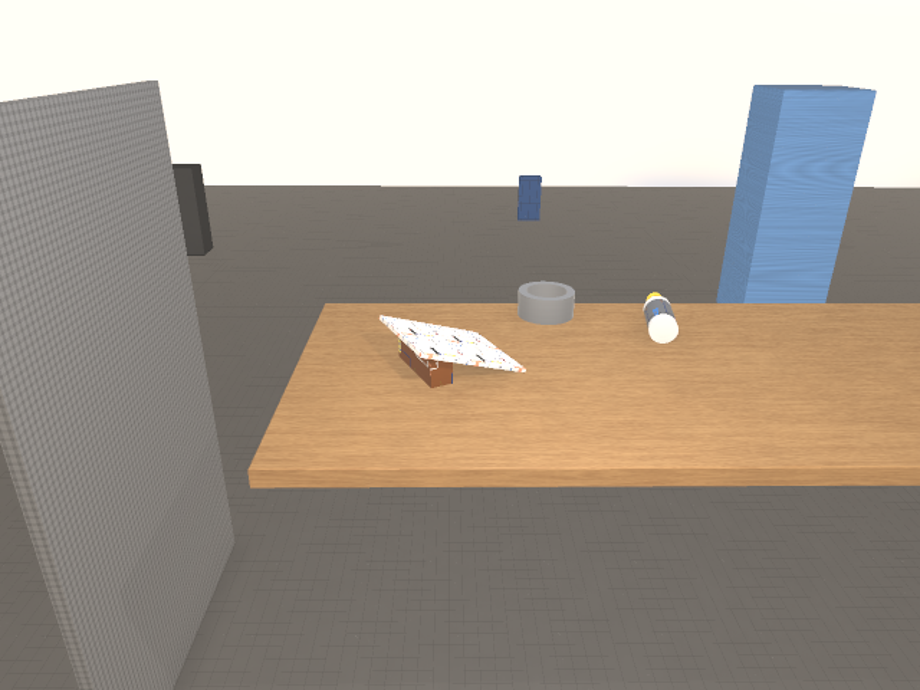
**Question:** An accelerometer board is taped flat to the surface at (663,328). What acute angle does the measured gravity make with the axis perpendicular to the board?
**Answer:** 90°

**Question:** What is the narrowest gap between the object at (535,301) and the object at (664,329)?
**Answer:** 127 millimeters

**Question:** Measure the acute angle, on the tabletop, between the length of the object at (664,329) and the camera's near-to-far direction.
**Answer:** 9°

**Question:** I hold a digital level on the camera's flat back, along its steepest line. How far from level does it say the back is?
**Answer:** 66°

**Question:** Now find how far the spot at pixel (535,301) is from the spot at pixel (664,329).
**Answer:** 232 millimeters

